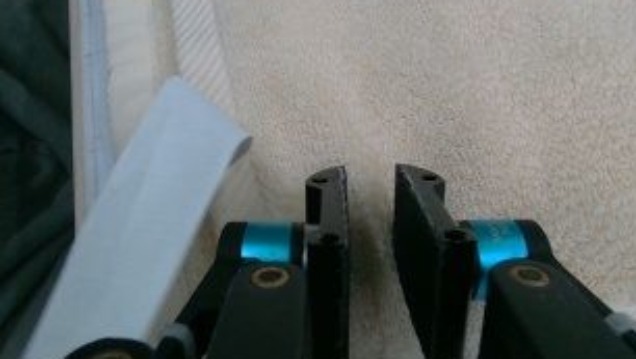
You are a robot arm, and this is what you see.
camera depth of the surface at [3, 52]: 0.274 m
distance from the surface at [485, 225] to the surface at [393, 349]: 0.038 m
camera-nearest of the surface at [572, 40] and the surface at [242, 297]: the surface at [242, 297]
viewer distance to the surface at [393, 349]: 0.101 m
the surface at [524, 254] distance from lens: 0.076 m
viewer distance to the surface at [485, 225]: 0.082 m
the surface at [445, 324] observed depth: 0.078 m
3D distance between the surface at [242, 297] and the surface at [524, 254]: 0.048 m
